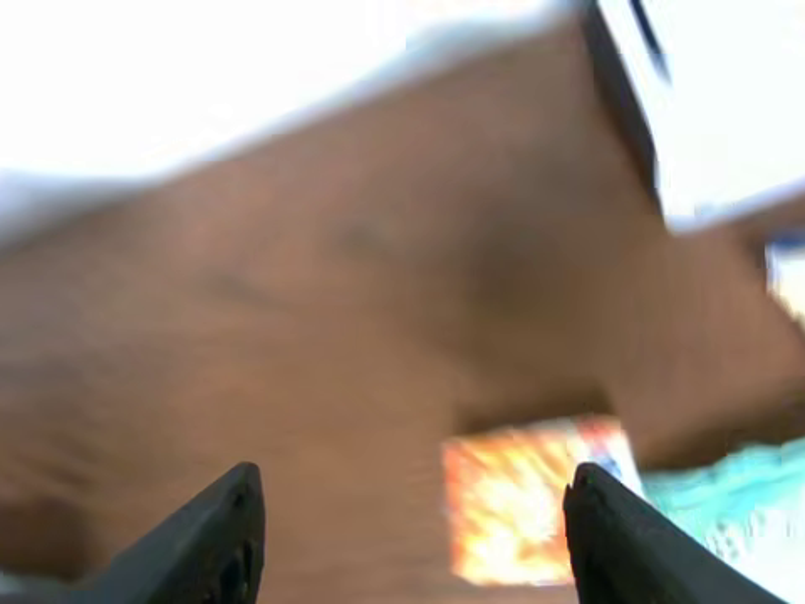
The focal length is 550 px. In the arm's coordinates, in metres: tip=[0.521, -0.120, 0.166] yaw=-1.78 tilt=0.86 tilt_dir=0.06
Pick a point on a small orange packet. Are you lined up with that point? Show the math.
Small orange packet: at (530, 502)
Going straight down, the gripper lands at: (508, 504)
Error right in the picture ≈ 0.009 m
Error up in the picture ≈ 0.001 m
Picture right, in the arm's axes = (cos(yaw), sin(yaw)) = (cos(-1.78), sin(-1.78)) = (-0.208, -0.978)
Picture up, in the arm's axes = (-sin(yaw), cos(yaw)) = (0.978, -0.208)
Move = error right · picture right + error up · picture up = 0.009 · (-0.208, -0.978) + 0.001 · (0.978, -0.208) = (-0.001, -0.009) m
Goal = tip + move = (0.521, -0.120) + (-0.001, -0.009) = (0.520, -0.129) m
Length of the move = √((-0.001)² + (-0.009)²) = 0.009 m
Lined up (within 0.02 m)? 0.009 < 0.02, so yes
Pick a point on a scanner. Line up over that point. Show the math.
Scanner: at (757, 101)
Going straight down, the gripper lands at: (508, 504)
Error right in the picture ≈ 0.109 m
Error up in the picture ≈ 0.148 m
Picture right, in the arm's axes = (cos(yaw), sin(yaw)) = (cos(-1.78), sin(-1.78)) = (-0.208, -0.978)
Picture up, in the arm's axes = (-sin(yaw), cos(yaw)) = (0.978, -0.208)
Move = error right · picture right + error up · picture up = 0.109 · (-0.208, -0.978) + 0.148 · (0.978, -0.208) = (0.122, -0.137) m
Goal = tip + move = (0.521, -0.120) + (0.122, -0.137) = (0.643, -0.257) m
Length of the move = √(0.122² + (-0.137)²) = 0.183 m
Lined up to begin with (within 0.02 m)? 0.183 ≥ 0.02, so no
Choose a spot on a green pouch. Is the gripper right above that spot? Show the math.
Green pouch: at (784, 494)
Going straight down, the gripper lands at: (508, 504)
Error right in the picture ≈ 0.100 m
Error up in the picture ≈ 0.004 m
Picture right, in the arm's axes = (cos(yaw), sin(yaw)) = (cos(-1.78), sin(-1.78)) = (-0.208, -0.978)
Picture up, in the arm's axes = (-sin(yaw), cos(yaw)) = (0.978, -0.208)
Move = error right · picture right + error up · picture up = 0.100 · (-0.208, -0.978) + 0.004 · (0.978, -0.208) = (-0.017, -0.099) m
Goal = tip + move = (0.521, -0.120) + (-0.017, -0.099) = (0.504, -0.219) m
Length of the move = √((-0.017)² + (-0.099)²) = 0.100 m
Lined up (within 0.02 m)? 0.100 ≥ 0.02, so no
